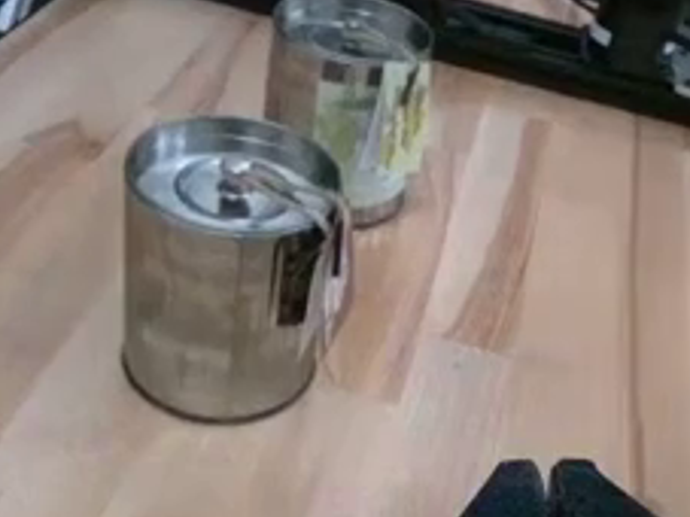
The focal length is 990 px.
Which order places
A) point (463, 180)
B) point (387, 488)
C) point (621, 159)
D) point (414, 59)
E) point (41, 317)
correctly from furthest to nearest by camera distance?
point (621, 159)
point (463, 180)
point (414, 59)
point (41, 317)
point (387, 488)

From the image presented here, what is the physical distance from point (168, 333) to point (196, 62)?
292mm

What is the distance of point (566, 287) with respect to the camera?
487 mm

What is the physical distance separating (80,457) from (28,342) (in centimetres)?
6.4

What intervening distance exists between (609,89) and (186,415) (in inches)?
15.69

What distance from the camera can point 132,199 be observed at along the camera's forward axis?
13.64 inches

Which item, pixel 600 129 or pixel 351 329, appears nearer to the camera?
pixel 351 329

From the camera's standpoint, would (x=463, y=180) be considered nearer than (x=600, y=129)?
Yes

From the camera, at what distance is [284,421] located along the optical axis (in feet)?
1.272

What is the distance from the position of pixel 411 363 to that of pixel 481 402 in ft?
0.115

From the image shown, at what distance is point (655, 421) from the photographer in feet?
1.360

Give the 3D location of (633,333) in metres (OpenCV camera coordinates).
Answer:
(0.138, 0.035, 0.464)

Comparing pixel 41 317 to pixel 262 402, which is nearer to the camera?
pixel 262 402

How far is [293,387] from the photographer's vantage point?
1.278 ft

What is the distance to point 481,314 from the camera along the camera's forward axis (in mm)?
459

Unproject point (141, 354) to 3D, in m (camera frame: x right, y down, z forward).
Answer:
(-0.074, 0.036, 0.380)

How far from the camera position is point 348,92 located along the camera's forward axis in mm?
448

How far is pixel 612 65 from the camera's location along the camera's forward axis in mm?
665

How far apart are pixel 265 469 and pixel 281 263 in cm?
7.9

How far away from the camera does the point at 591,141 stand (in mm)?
616

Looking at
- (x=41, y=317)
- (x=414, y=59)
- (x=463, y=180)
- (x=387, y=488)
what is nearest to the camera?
(x=387, y=488)

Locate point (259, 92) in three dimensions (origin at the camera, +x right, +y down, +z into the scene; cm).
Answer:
(-4.7, -9.5, 59.9)

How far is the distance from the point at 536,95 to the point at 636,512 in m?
0.591
